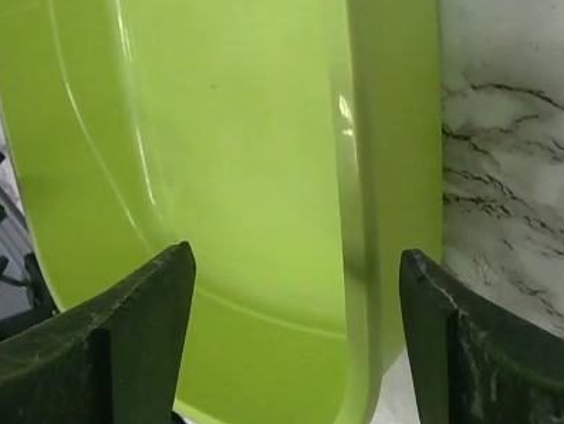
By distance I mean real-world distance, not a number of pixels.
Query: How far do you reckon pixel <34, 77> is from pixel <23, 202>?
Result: 7.6 centimetres
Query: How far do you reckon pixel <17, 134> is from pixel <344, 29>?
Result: 27.2 centimetres
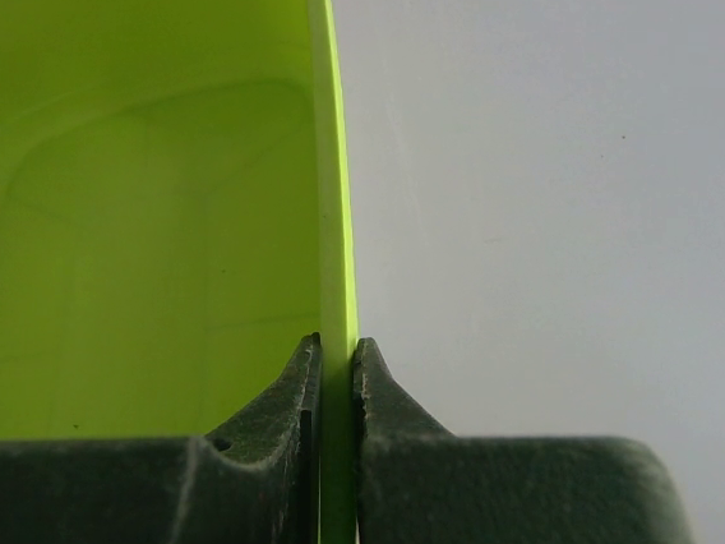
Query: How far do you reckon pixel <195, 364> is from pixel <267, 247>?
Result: 6.5 centimetres
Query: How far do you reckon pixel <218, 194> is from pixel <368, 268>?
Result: 43.6 centimetres
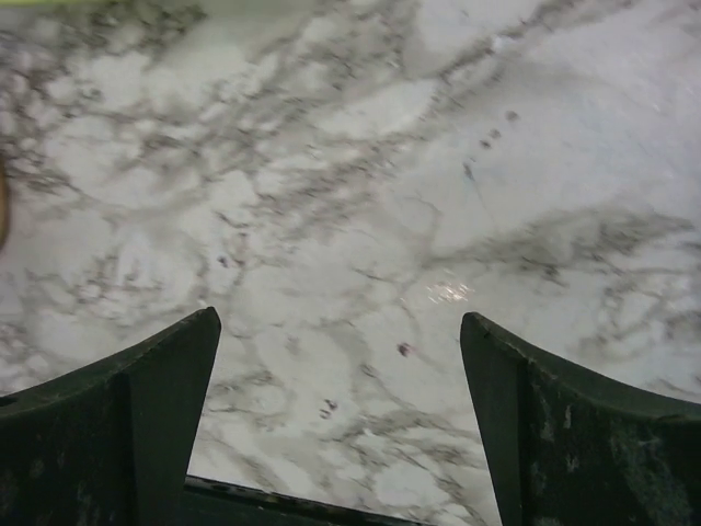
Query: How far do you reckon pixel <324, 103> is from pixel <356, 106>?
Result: 2.1 centimetres
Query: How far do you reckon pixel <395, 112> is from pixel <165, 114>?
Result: 18.0 centimetres
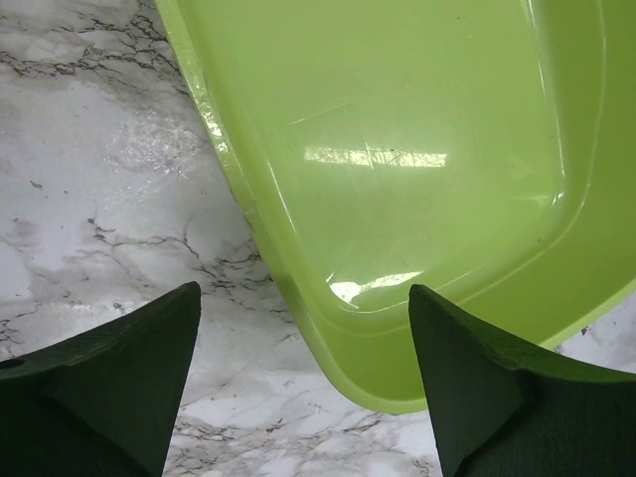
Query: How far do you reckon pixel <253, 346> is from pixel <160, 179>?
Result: 12.5 centimetres
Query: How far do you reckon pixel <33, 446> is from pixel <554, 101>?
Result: 36.7 centimetres
